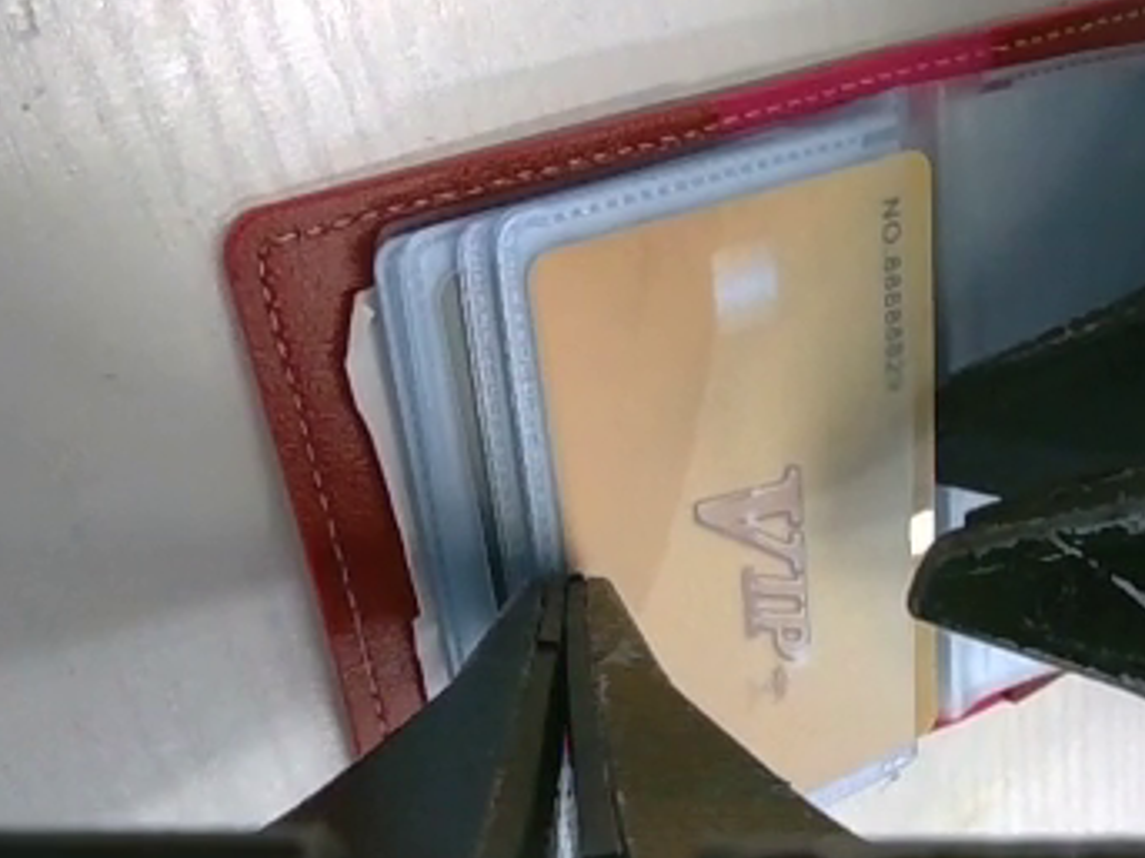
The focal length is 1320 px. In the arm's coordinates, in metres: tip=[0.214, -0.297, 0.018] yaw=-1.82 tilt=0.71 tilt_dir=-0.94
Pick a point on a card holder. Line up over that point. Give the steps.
Card holder: pixel (302, 252)
Where the gripper would land: (512, 567)
Error right in the image ≈ -0.024 m
Error up in the image ≈ 0.041 m
Image right, in the arm's axes = (cos(yaw), sin(yaw)) = (cos(-1.82), sin(-1.82)) = (-0.247, -0.969)
Image up, in the arm's axes = (-sin(yaw), cos(yaw)) = (0.969, -0.247)
Move = error right × image right + error up × image up = -0.024 × (-0.247, -0.969) + 0.041 × (0.969, -0.247) = (0.046, 0.013) m
New position = tip + move = (0.214, -0.297) + (0.046, 0.013) = (0.260, -0.284) m
Distance to move = √(0.046² + 0.013²) = 0.048 m
Lined up to begin with (within 0.02 m)? 0.048 ≥ 0.02, so no
